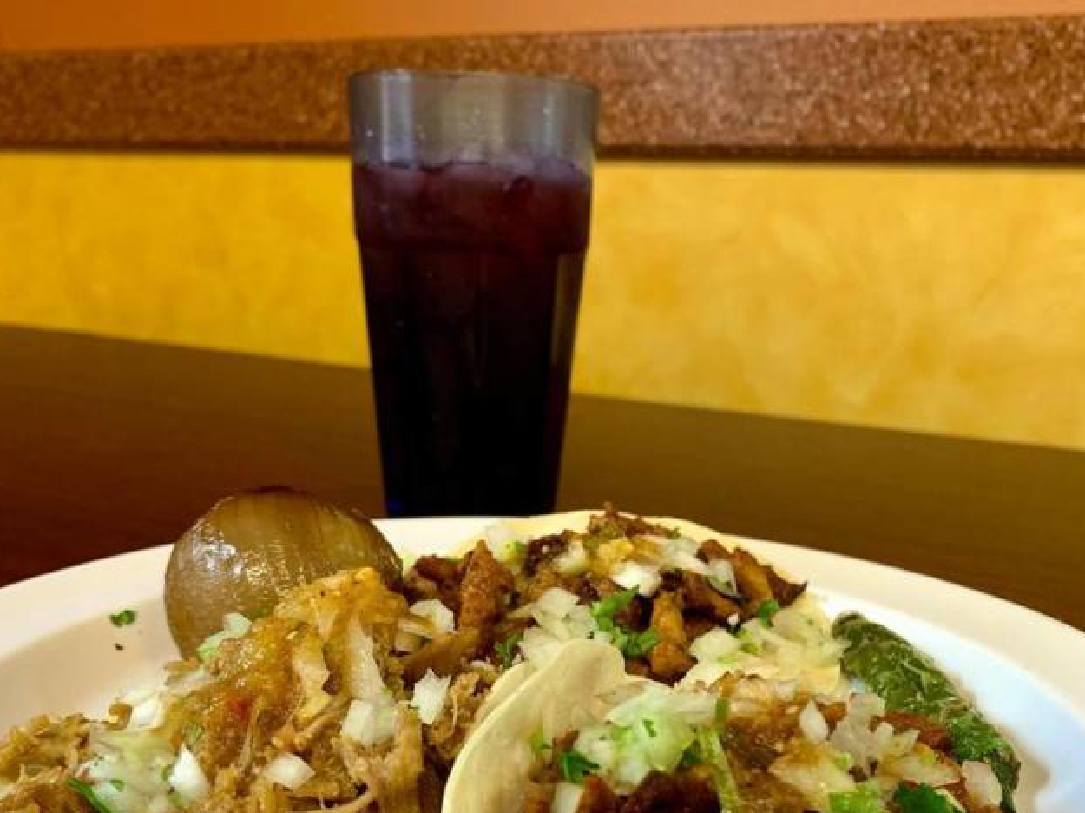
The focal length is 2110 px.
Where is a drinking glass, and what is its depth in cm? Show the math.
Position in the image: (471, 280)
Opposite edges: (471, 75), (471, 509)
Span in pixels = 509 - 75 = 434 px
Real span: about 13.4 cm
Depth = focal length * real span / span in pixels = 2110 * 13.4 / 434 = 65.1 cm
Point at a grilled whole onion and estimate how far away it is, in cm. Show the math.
Position in the image: (263, 556)
Opposite edges: (164, 591), (370, 522)
Span in pixels = sqrt((370 - 164)^2 + (591 - 522)^2) = 217 px
Real span: about 5.6 cm
Depth = focal length * real span / span in pixels = 2110 * 5.6 / 217 = 54.5 cm
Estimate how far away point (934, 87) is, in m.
0.873
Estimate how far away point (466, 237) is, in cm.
64.0
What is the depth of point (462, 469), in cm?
66.4
